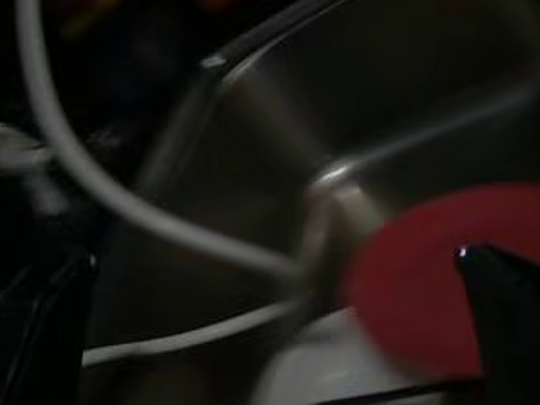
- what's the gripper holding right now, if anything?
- nothing, as far as i can see
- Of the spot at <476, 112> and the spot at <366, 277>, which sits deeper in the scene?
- the spot at <476, 112>
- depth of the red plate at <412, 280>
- about 21 inches
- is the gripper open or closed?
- open
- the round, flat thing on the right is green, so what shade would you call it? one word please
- red
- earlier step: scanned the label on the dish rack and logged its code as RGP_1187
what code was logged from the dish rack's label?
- RGP_1187
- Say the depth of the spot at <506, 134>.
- about 26 inches
